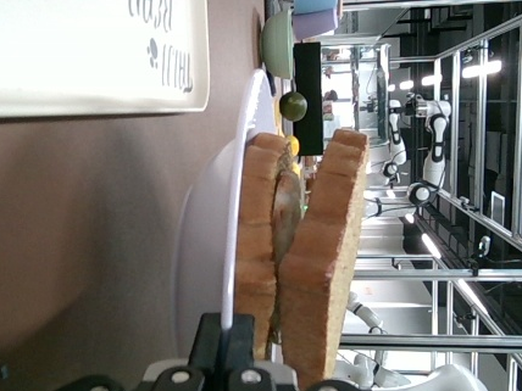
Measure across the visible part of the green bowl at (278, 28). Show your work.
Actual span: about 11.5 cm
Edge pixels: (277, 14), (277, 76)
Apparent span = 76 - 14 = 62 px
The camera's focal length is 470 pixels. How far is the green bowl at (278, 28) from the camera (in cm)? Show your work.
Distance from the camera = focal length * actual span / apparent span = 470 * 11.5 / 62 = 87.2 cm
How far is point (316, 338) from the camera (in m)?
0.18
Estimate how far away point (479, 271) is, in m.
1.95
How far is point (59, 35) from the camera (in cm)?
18.8
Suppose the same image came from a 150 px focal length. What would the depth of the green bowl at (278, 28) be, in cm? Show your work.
Distance from the camera = focal length * actual span / apparent span = 150 * 11.5 / 62 = 27.8 cm
